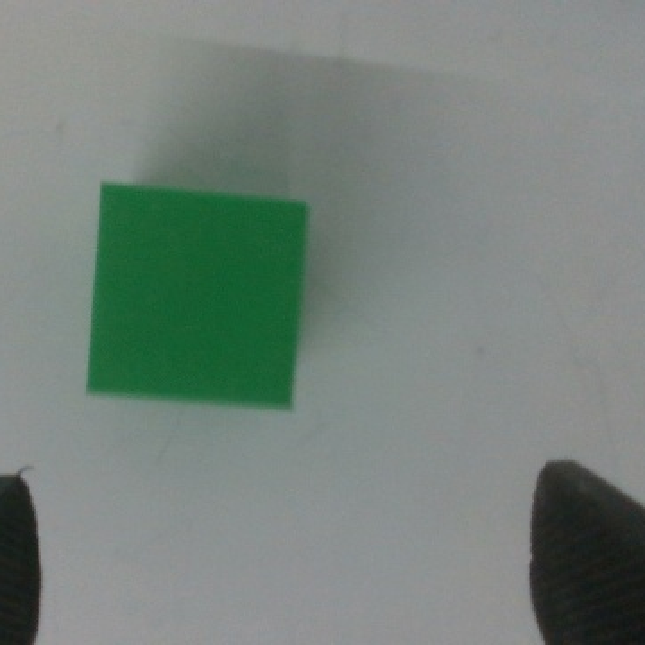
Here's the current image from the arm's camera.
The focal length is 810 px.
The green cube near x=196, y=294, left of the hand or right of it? Pretty sure it's left.
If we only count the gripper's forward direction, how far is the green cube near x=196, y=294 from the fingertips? 81 mm.
